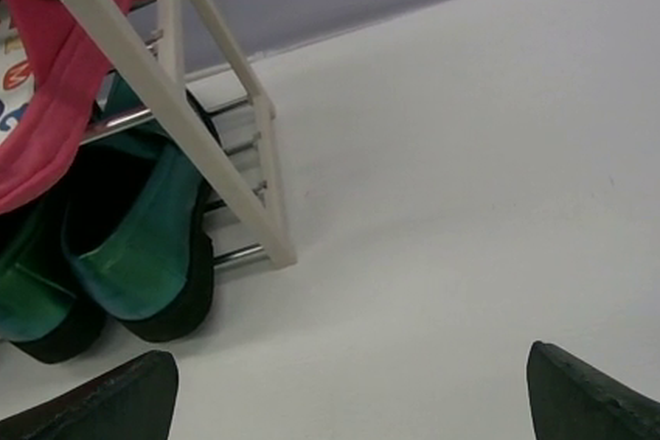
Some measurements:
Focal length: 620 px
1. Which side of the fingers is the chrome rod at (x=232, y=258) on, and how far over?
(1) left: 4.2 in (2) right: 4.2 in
1
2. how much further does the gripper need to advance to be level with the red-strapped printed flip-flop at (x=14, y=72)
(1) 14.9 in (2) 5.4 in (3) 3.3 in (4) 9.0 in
4
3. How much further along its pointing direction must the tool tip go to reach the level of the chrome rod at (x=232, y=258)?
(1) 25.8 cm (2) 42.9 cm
1
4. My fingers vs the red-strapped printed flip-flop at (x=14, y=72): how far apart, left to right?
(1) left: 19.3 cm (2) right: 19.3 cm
1
